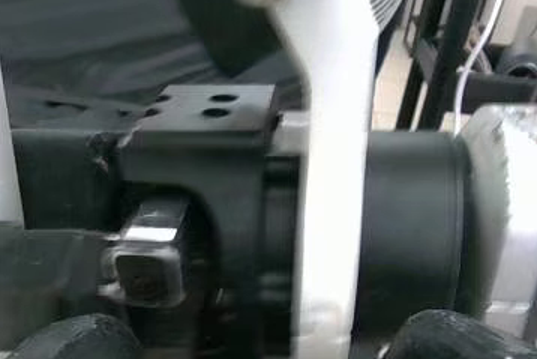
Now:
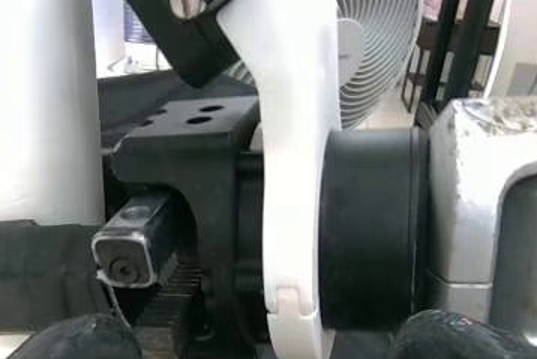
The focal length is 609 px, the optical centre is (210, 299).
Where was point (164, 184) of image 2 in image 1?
moved
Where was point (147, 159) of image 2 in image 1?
moved
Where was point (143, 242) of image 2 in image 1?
moved
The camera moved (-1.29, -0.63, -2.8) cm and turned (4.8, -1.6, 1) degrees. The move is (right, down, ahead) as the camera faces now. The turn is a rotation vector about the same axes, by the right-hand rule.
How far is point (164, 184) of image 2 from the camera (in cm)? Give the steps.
In image 1: it moved, so can't triangulate
Depth by eye ≈ 12.5 cm
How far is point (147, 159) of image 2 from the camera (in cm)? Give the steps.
In image 1: it moved, so can't triangulate
Depth by eye ≈ 12.3 cm
